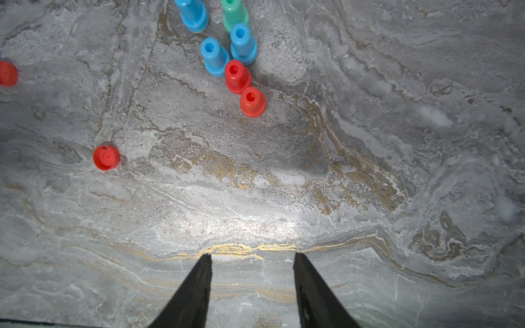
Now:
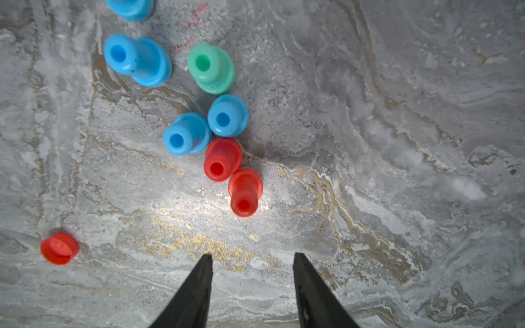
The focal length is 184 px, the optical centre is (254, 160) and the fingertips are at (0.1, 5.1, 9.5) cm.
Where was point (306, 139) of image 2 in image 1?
[299, 72]
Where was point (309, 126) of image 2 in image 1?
[301, 62]
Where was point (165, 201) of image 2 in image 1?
[191, 120]
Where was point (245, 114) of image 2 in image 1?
[255, 46]
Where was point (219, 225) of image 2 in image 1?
[231, 143]
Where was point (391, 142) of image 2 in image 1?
[364, 75]
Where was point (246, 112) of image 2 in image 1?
[256, 47]
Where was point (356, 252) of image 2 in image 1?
[345, 174]
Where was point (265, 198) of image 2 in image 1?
[267, 119]
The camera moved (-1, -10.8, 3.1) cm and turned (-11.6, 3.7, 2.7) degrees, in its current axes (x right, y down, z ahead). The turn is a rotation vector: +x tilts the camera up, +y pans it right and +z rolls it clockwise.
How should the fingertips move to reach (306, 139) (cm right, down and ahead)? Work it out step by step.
Same point in image 1: (299, 72)
Lens distortion: small
With the camera's turn undone = (299, 72) rotated by (11.6, -3.7, -2.7) degrees = (286, 20)
Disparity in y = 20 - 139 = -119 px
Pixels from centre = 20 - 160 = -140 px
Depth = (focal length * move down - pixels from centre * move ahead) / disparity = (184 * (-10.8) - (-140) * 3.1) / (-119) = (-1987.2 - (-434)) / (-119) = -1553.2 / (-119) = 13.1 cm
Right of the camera = (x - centre x) * depth / focal length = (306 - 254) * 13.1 / 184 = 3.7 cm
Down from the camera = (y - centre y) * depth / focal length = (139 - 160) * 13.1 / 184 = -1.5 cm
Offset = (right, down, depth) - fingertips = (3.7, -1.5, 13.1) - (0.1, 5.1, 9.5) = (3.6, -6.6, 3.6) cm
Between the fingers? no
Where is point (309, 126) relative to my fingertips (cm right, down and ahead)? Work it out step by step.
Same point in image 1: (301, 62)
Lens distortion: small
With the camera's turn undone = (301, 62) rotated by (11.6, -3.7, -2.7) degrees = (288, 7)
Disparity in y = 7 - 126 = -119 px
Pixels from centre = 7 - 160 = -153 px
Depth = (focal length * move down - pixels from centre * move ahead) / disparity = (184 * (-10.8) - (-153) * 3.1) / (-119) = (-1987.2 - (-474.3)) / (-119) = -1512.9 / (-119) = 12.7 cm
Right of the camera: about 3.8 cm
Down from the camera: about -2.2 cm
Offset = (right, down, depth) - fingertips = (3.8, -2.2, 12.7) - (0.1, 5.1, 9.5) = (3.7, -7.3, 3.2) cm
Between the fingers? no
